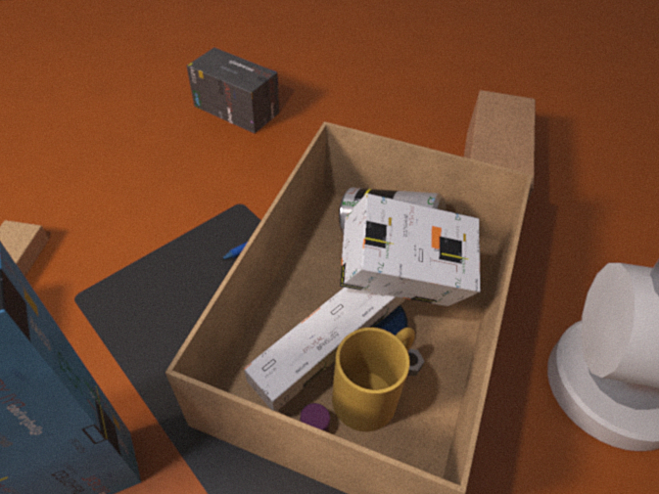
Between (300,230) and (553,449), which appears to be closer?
(553,449)

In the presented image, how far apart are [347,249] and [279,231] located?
11.5 cm

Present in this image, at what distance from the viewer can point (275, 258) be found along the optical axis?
2.123ft

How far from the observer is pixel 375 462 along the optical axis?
42.2 centimetres

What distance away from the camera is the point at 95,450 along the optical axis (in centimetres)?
42.2

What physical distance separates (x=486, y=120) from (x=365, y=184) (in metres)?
0.197

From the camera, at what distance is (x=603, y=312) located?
513mm

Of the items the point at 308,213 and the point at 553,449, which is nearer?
the point at 553,449

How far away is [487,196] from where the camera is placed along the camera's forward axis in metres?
0.673

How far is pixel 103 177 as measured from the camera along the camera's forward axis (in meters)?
0.778

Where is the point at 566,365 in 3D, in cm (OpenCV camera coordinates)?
(24.9, 12.5, 56.9)

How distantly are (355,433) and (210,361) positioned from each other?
0.167 m

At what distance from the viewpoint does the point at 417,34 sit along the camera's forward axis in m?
1.069

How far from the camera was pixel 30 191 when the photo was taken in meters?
0.755

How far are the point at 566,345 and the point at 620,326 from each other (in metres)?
0.115

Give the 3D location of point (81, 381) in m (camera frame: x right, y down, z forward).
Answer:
(-0.188, 0.102, 0.396)

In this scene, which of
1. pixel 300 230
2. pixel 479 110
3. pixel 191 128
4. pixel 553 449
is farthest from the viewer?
pixel 191 128

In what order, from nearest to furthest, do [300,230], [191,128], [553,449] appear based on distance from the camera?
[553,449] < [300,230] < [191,128]

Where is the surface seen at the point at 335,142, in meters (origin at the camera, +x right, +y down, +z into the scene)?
(0.007, -0.137, 0.698)

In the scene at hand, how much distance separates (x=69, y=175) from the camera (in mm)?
778

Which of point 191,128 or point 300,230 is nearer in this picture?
point 300,230

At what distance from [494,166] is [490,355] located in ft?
0.841

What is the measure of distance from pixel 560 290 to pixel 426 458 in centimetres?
28.7
